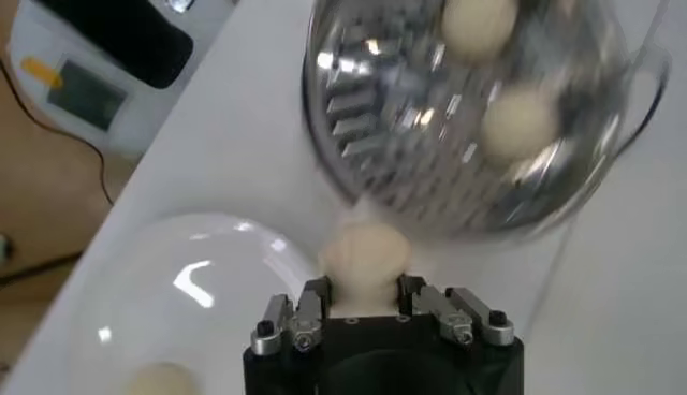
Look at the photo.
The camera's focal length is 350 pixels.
How far back from the lens is the shiny pot @ (472, 108)? Report lengths in cm. 38
From where this photo was taken, how far away is the spot at (464, 97)? Report lengths in cm. 38
Quick one: depth of the cream bun @ (365, 259)? Report lengths in cm. 23
